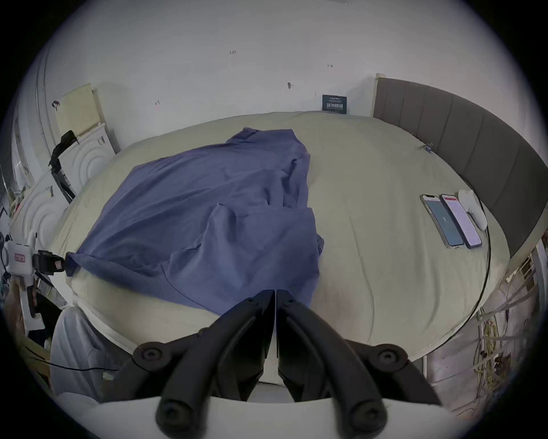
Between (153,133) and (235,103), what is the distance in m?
0.748

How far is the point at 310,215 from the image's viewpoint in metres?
0.228

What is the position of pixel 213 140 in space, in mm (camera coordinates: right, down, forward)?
(-230, -304, 548)

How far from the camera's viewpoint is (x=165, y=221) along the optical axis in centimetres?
23.9

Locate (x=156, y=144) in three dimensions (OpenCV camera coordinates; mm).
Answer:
(-699, -449, 731)

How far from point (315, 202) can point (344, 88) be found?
1.062 meters

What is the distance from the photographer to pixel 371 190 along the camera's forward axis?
11.30 inches

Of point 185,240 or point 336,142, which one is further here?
point 336,142

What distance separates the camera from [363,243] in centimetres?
21.5

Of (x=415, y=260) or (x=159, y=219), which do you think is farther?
(x=159, y=219)

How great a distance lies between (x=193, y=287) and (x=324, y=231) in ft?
0.640

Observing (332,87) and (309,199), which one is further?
(332,87)

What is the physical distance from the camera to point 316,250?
19.7 centimetres

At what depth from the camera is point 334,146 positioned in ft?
1.400

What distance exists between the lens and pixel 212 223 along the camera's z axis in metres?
0.212

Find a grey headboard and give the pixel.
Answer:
[475, 141]

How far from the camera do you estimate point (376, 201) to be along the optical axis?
267 millimetres

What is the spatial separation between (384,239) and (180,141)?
2.756 ft
